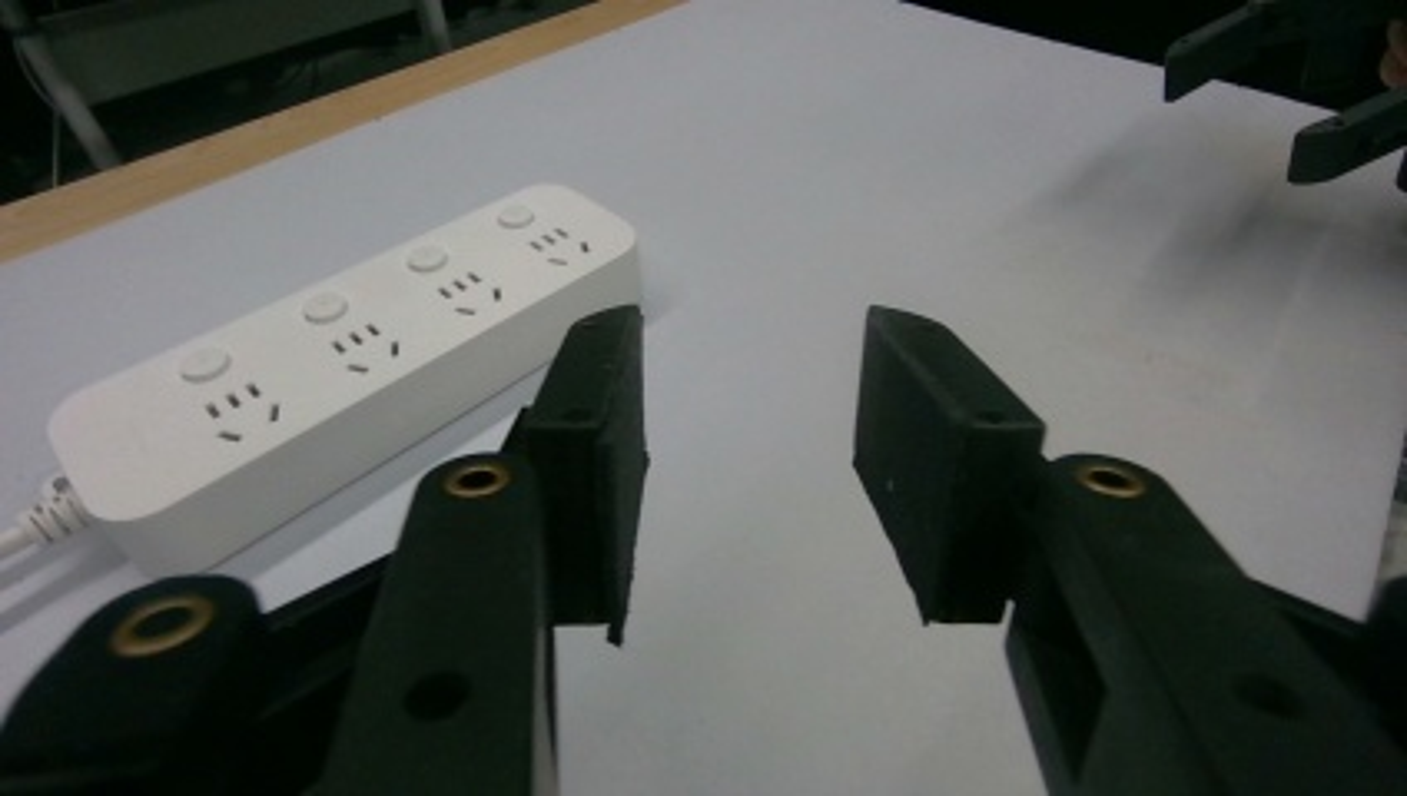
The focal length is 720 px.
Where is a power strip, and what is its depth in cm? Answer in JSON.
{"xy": [227, 432], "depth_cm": 22.1}
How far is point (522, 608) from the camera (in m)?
0.060
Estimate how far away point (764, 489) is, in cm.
24.8
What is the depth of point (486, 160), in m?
0.401
